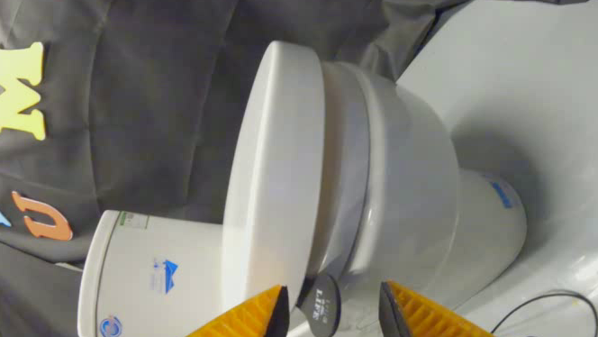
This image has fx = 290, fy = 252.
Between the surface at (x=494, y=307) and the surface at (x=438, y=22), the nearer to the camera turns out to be the surface at (x=494, y=307).
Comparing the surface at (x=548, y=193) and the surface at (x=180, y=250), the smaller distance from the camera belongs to the surface at (x=548, y=193).
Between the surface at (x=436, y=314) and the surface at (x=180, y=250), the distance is 56.2 cm.
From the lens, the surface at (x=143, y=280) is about 46.0 cm away.
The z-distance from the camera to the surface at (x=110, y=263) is 45.7 cm.
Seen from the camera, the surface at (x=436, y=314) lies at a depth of 10.2 cm.
